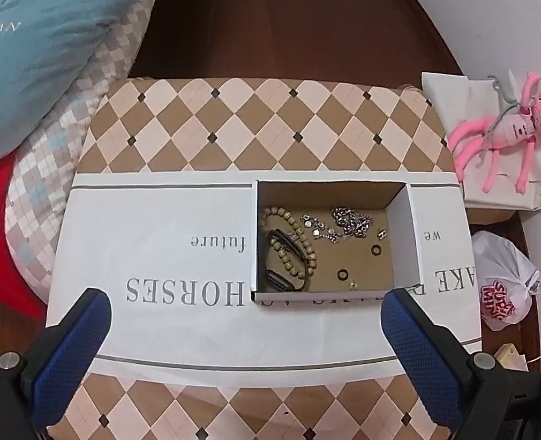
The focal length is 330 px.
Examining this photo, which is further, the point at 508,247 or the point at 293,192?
the point at 508,247

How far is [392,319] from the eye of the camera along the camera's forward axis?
4.27 inches

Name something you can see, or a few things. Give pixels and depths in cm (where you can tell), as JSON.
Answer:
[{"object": "dark watch-like band", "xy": [285, 262]}, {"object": "open cardboard box", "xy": [413, 238], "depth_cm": 33.5}, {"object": "checkered cushion", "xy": [263, 120], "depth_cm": 46.0}, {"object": "white printed cloth", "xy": [156, 259], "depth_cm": 38.2}, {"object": "silver chain", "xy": [352, 219]}]

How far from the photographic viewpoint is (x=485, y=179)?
731 millimetres

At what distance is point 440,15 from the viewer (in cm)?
107.5

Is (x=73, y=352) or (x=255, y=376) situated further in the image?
(x=255, y=376)

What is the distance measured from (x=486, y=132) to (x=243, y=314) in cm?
82.0

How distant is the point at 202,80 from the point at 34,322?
0.812 meters

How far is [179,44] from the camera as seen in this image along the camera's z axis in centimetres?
112.5

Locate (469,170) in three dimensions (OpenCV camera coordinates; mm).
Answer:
(519, -116, 734)

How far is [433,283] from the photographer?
385mm

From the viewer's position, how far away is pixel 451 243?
0.407 metres

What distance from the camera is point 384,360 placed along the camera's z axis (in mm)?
350

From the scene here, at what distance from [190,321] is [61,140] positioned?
331 mm

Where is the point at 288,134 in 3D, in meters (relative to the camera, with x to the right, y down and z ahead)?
(0.027, -0.119, 0.453)

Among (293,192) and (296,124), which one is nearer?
(293,192)

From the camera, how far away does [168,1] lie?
1.241 meters

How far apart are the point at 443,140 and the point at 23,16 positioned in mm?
697
